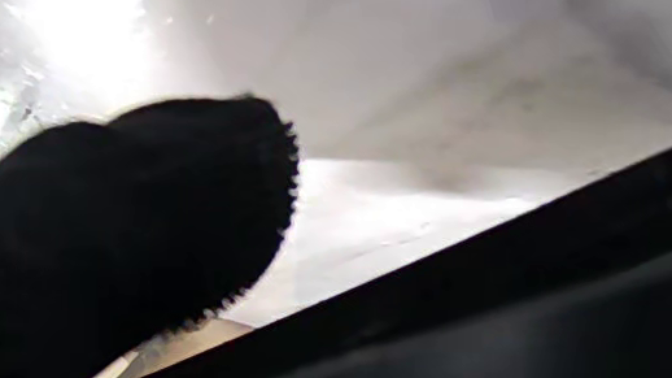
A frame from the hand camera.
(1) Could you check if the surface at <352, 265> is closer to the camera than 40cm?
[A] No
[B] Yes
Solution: [B] Yes
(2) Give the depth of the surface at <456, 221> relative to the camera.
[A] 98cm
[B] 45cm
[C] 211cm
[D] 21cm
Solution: [D] 21cm
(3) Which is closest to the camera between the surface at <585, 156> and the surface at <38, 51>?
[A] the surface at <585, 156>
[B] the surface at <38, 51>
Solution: [A] the surface at <585, 156>
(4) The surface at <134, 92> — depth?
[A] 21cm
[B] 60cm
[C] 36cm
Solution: [A] 21cm
